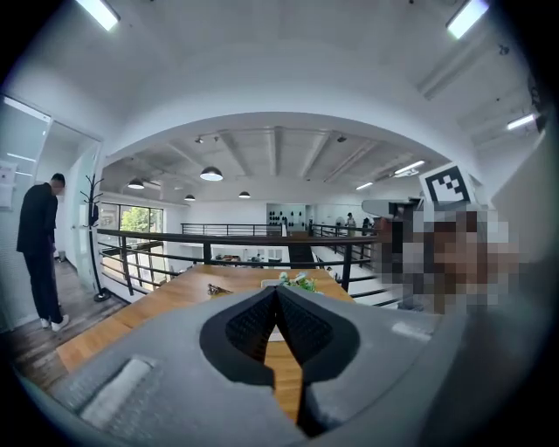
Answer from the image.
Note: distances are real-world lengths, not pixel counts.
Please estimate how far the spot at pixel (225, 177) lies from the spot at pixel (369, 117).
Looks like 6840 mm.
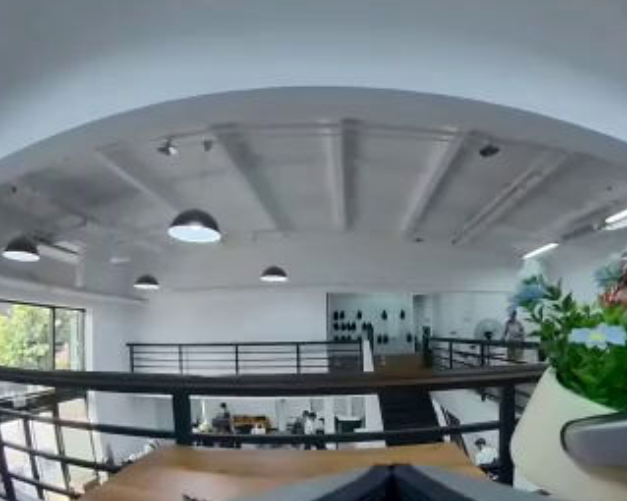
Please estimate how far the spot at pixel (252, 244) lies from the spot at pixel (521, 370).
Looks like 7193 mm.
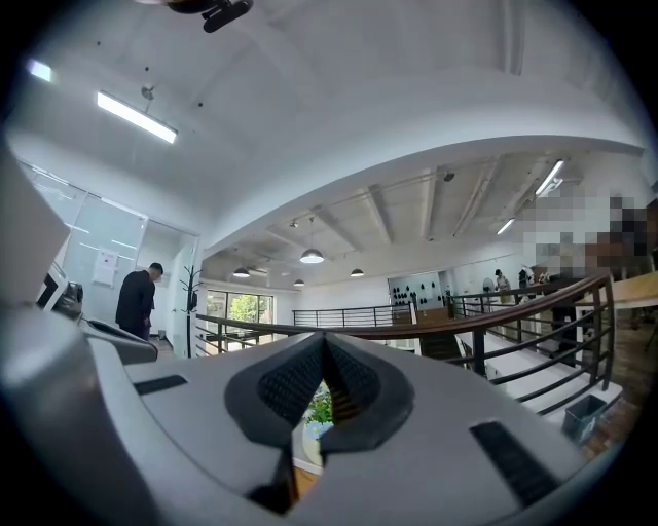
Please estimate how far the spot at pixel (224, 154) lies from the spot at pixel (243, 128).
Looks like 660 mm.
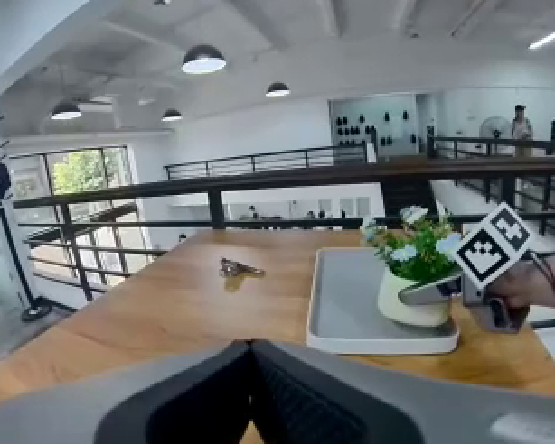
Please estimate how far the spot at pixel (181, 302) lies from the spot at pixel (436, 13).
Looks like 6907 mm.
